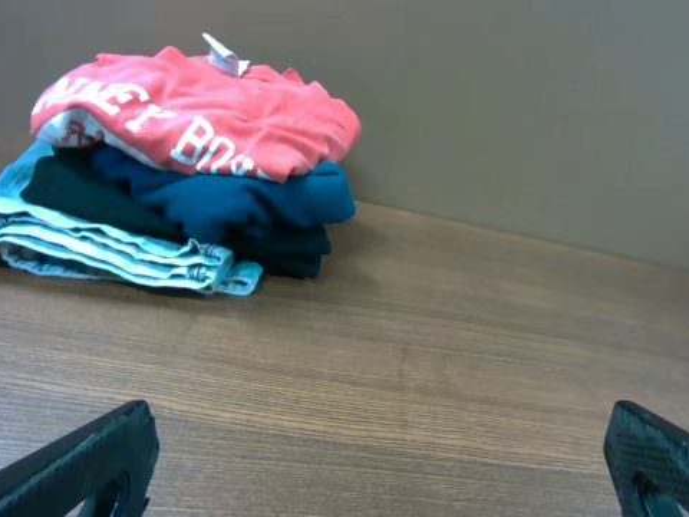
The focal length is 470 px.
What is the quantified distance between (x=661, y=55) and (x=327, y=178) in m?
0.43

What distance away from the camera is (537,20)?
0.49 metres

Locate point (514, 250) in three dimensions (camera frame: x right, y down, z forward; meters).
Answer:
(0.223, -0.010, 0.592)

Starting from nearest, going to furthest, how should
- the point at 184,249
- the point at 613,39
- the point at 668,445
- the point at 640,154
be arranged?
1. the point at 668,445
2. the point at 184,249
3. the point at 613,39
4. the point at 640,154

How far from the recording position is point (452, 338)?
1.340ft

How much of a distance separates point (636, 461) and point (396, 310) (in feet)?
1.14

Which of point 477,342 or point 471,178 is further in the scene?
point 471,178

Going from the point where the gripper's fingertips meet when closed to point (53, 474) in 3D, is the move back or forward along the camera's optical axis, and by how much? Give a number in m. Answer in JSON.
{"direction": "back", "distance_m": 0.024}

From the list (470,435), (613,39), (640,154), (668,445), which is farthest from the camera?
(640,154)

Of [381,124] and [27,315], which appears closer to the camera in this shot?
[27,315]

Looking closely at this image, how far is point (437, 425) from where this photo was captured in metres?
0.32

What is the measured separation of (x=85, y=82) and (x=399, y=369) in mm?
336

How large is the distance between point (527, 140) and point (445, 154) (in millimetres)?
104

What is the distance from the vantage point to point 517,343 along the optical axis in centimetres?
42.1

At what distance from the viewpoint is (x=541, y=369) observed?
395 mm

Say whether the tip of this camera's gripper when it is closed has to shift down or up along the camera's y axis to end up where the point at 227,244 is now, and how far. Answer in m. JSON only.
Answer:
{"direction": "up", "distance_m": 0.045}

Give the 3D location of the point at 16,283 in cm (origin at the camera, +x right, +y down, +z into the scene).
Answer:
(-24.1, 1.9, 36.4)

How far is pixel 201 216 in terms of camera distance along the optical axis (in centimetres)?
35.3

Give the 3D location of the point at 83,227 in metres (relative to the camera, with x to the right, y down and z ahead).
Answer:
(-0.190, -0.023, 0.359)

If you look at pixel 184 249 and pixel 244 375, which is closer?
pixel 244 375

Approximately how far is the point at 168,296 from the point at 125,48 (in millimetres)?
328

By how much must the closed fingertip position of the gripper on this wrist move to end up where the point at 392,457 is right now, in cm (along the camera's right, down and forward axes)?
(2.3, 9.2, 19.7)

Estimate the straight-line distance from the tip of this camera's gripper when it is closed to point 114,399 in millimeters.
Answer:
251

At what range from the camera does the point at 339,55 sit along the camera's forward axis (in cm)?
52.8

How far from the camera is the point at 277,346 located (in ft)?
1.18

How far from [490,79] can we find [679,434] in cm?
53.0

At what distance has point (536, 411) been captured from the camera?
350 mm
